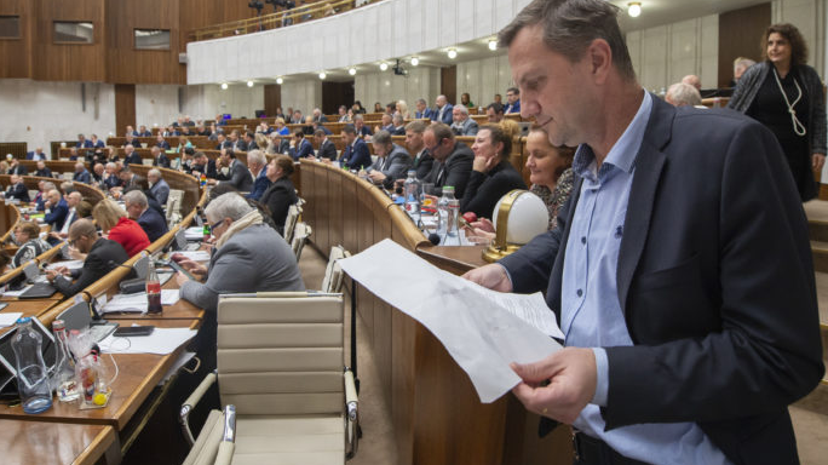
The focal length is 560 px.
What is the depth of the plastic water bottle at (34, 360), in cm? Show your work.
Opposite edges: (21, 318), (40, 414)
True span: about 37.6 cm
Apparent span = sqrt((40 - 21)^2 + (414 - 318)^2) = 98 px
Depth = focal length * true span / apparent span = 560 * 37.6 / 98 = 214.9 cm
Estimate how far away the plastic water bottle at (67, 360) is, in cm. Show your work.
Opposite edges: (61, 319), (66, 402)
True span: about 34.0 cm
Apparent span = sqrt((66 - 61)^2 + (402 - 319)^2) = 83 px
Depth = focal length * true span / apparent span = 560 * 34.0 / 83 = 229.4 cm
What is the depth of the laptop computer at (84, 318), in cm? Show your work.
Opposite edges: (66, 308), (105, 338)
True span: about 24.7 cm
Apparent span = sqrt((105 - 66)^2 + (338 - 308)^2) = 49 px
Depth = focal length * true span / apparent span = 560 * 24.7 / 49 = 282.3 cm
